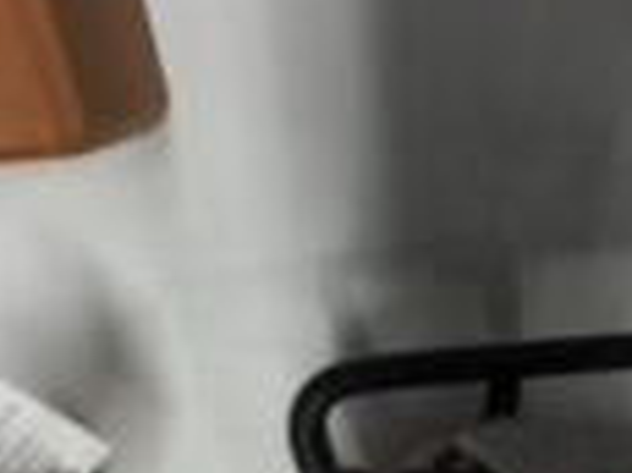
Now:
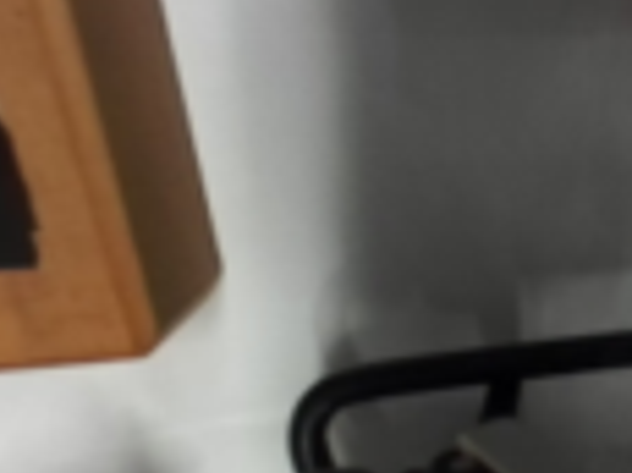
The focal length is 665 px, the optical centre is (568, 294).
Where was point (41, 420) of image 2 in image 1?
out of view
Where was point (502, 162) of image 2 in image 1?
out of view
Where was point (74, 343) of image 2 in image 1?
out of view
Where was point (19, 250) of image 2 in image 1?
out of view
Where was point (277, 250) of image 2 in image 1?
[225, 77]
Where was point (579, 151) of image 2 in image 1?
out of view
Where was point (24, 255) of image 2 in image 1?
out of view
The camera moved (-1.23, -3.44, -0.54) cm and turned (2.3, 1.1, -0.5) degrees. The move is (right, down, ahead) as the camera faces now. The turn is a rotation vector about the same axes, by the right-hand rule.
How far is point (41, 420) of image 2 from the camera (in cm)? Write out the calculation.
Same point in image 1: out of view, so can't triangulate
Depth by eye ≈ 16.8 cm
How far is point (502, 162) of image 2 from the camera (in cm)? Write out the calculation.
Same point in image 1: out of view, so can't triangulate
Depth by eye ≈ 16.1 cm
